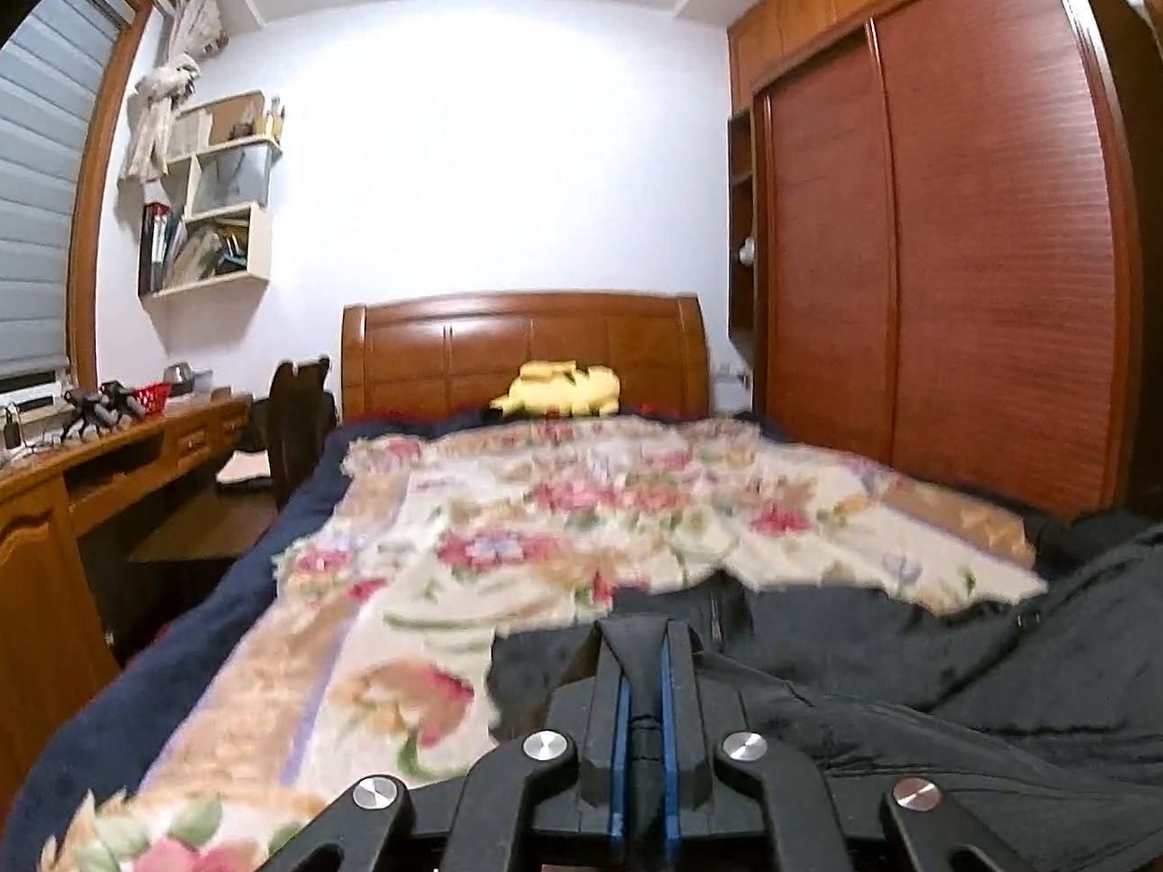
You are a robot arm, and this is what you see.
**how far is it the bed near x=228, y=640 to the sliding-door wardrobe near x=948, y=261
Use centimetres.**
They're about 153.4 centimetres apart.

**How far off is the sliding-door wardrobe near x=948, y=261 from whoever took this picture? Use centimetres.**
Around 107.2 centimetres.

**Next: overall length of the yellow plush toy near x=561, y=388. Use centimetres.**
Best guess, 38.7 centimetres.

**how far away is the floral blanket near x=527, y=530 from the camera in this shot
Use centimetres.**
97.8 centimetres from the camera.

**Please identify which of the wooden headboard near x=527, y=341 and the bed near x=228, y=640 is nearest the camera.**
The bed is closest.

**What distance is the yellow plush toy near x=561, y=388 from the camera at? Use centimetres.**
Depth: 184.9 centimetres.

